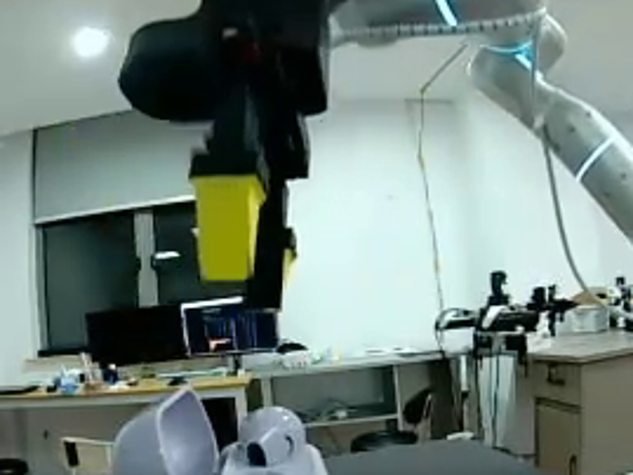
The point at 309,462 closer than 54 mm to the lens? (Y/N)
N
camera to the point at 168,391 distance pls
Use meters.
around 2.071 m
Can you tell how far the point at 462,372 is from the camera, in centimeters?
around 255.4 cm
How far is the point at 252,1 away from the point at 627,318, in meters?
around 2.729 m
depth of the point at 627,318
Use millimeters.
around 2293 mm
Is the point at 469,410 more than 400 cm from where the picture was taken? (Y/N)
N
